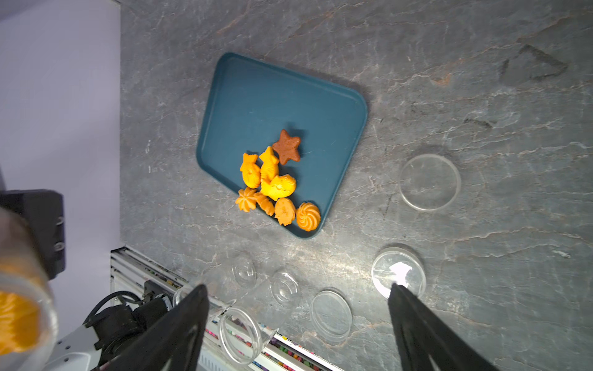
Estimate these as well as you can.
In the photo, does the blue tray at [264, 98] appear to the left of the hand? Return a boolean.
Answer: true
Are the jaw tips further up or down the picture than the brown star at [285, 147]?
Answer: down
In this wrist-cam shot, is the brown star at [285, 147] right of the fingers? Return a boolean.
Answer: false
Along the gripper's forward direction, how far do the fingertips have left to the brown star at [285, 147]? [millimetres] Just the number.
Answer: 251
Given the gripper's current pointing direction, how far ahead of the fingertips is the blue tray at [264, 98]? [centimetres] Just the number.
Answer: 32.3
